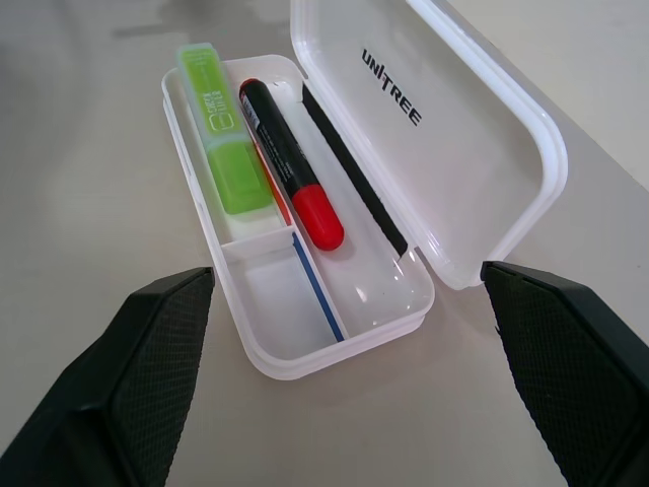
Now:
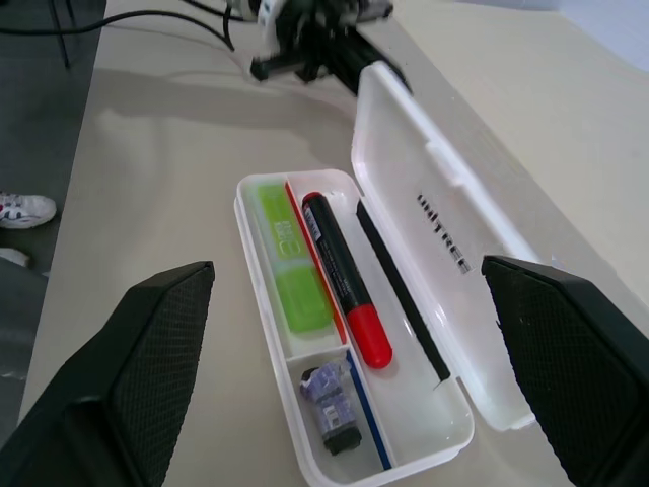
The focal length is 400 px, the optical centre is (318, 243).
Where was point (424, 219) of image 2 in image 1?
[371, 79]
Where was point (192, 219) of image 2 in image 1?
[116, 121]
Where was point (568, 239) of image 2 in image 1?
hidden
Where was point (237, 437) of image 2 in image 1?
hidden
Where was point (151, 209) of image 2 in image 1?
[67, 113]
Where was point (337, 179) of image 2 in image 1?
[278, 66]
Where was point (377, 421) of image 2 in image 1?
[327, 297]
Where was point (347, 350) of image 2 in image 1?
[293, 232]
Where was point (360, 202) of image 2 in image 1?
[304, 86]
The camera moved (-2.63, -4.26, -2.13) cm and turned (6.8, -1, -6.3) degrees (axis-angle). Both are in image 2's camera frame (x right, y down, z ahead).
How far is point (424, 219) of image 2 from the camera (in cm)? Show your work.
In image 1: (371, 79)
Lens distortion: small
With the camera's turn undone = (371, 79) rotated by (-6.8, 1, 6.3) degrees = (390, 138)
Disparity in y = 138 - 219 = -81 px
Pixels from centre = 138 - 243 = -105 px
Depth = (focal length × move down - pixels from centre × move ahead) / disparity = (400 × (-4.26) - (-105) × (-2.13)) / (-81) = (-1704 - 223.65) / (-81) = -1927.65 / (-81) = 23.8 cm
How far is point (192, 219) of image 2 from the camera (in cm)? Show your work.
In image 1: (116, 121)
Lens distortion: small
With the camera's turn undone = (116, 121) rotated by (-6.8, 1, 6.3) degrees = (142, 152)
Disparity in y = 152 - 219 = -67 px
Pixels from centre = 152 - 243 = -91 px
Depth = (focal length × move down - pixels from centre × move ahead) / disparity = (400 × (-4.26) - (-91) × (-2.13)) / (-67) = (-1704 - 193.83) / (-67) = -1897.83 / (-67) = 28.3 cm
